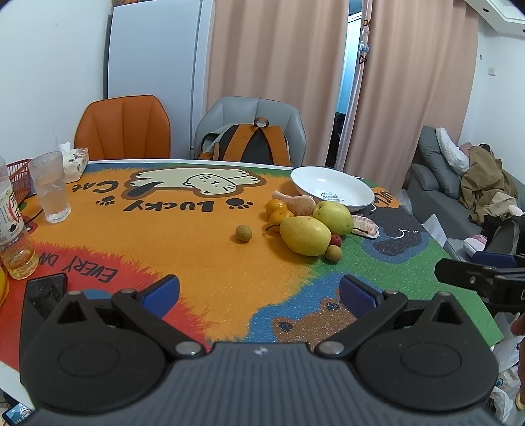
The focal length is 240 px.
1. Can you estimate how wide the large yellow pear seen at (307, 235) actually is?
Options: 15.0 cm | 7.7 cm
7.7 cm
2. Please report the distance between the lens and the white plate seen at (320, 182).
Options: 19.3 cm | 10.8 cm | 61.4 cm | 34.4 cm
61.4 cm
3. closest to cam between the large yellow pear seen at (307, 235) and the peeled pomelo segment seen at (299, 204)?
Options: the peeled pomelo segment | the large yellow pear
the large yellow pear
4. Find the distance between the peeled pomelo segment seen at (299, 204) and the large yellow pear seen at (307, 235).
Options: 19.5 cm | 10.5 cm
10.5 cm
